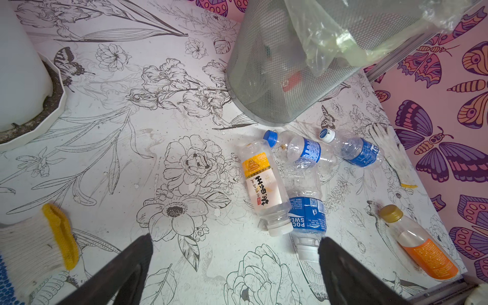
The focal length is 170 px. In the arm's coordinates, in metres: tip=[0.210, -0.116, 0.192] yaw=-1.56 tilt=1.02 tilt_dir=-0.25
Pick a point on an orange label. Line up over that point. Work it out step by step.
Orange label: at (256, 164)
Spot straight below the gripper: (185, 248)
Gap right in the picture ≈ 0.097 m
Gap up in the picture ≈ 0.119 m
Picture right, in the arm's axes = (cos(yaw), sin(yaw)) = (cos(-1.56), sin(-1.56)) = (0.011, -1.000)
Picture up, in the arm's axes = (-sin(yaw), cos(yaw)) = (1.000, 0.011)
Move = gap right × picture right + gap up × picture up = 0.097 × (0.011, -1.000) + 0.119 × (1.000, 0.011) = (0.120, -0.096) m
New position = tip + move = (0.210, -0.116) + (0.120, -0.096) = (0.330, -0.212) m
Length of the move = √(0.120² + (-0.096)²) = 0.154 m
Lined up before moving (within 0.02 m)? 0.154 ≥ 0.02, so no
